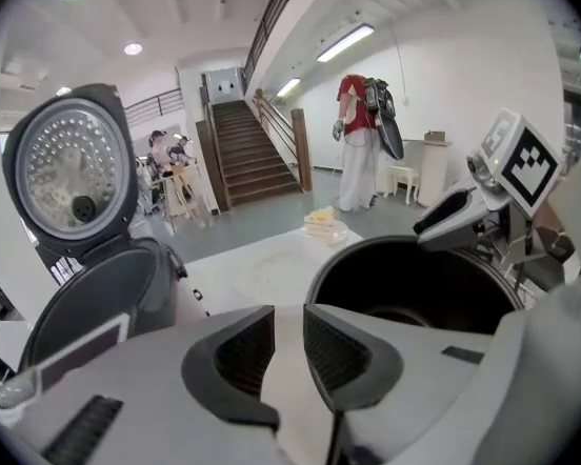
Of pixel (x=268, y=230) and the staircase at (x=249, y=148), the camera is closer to pixel (x=268, y=230).
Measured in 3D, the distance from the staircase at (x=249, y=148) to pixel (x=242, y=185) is 1.12 metres.
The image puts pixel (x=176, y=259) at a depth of 0.18 metres.
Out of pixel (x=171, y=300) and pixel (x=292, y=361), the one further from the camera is pixel (x=292, y=361).
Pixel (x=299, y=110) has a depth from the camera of 1.94 metres.
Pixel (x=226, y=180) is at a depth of 2.58 metres.
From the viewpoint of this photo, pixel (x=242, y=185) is 2.54 metres away.
